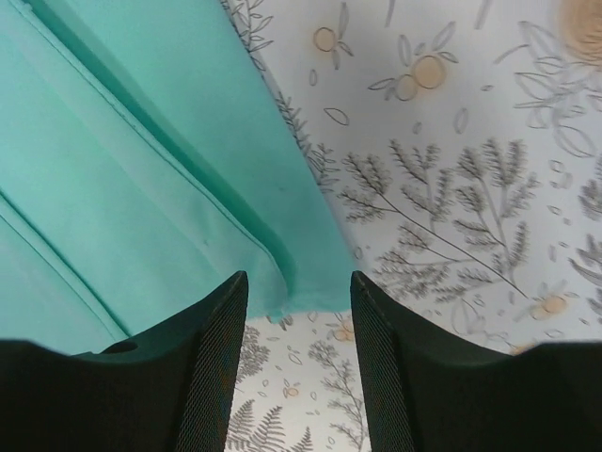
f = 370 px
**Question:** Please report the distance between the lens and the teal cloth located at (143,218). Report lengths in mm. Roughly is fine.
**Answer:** 189 millimeters

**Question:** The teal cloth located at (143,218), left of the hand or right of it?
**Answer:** left

